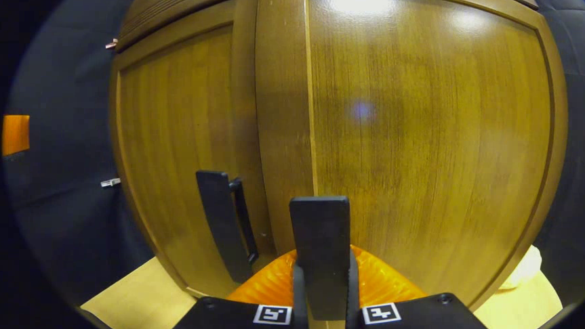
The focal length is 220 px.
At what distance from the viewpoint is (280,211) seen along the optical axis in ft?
0.520

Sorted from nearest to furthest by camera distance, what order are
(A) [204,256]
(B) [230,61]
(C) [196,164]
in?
1. (B) [230,61]
2. (C) [196,164]
3. (A) [204,256]

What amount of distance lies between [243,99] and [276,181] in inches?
2.85

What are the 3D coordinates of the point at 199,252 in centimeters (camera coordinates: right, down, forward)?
(-12.4, 12.9, 24.4)

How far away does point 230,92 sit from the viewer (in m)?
0.157

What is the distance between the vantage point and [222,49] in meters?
0.147

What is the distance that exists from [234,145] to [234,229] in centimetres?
7.5

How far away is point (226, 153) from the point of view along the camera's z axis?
176 mm

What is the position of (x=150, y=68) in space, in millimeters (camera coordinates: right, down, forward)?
(-157, -109, 175)

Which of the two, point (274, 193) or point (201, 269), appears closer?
point (274, 193)

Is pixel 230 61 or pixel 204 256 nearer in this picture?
pixel 230 61

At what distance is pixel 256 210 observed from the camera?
0.607 feet

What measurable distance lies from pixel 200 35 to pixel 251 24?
53 millimetres

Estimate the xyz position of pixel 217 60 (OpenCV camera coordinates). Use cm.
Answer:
(-6.4, -9.3, 15.1)

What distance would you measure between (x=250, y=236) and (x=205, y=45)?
0.198m

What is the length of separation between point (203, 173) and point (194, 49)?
123 millimetres

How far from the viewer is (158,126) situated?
0.628ft

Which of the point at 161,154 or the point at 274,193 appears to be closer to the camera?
the point at 274,193

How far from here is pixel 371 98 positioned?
13.4cm

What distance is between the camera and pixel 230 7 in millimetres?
133

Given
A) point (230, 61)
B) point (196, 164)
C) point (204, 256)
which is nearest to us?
point (230, 61)

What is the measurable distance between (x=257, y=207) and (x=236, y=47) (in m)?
0.150

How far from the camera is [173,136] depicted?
0.619 ft
